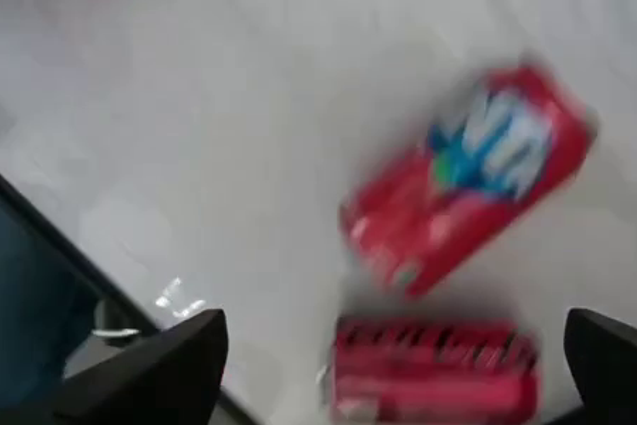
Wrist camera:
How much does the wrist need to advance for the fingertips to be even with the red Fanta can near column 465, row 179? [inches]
4.4
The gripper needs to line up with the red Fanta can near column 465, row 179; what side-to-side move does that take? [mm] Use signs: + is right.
+38
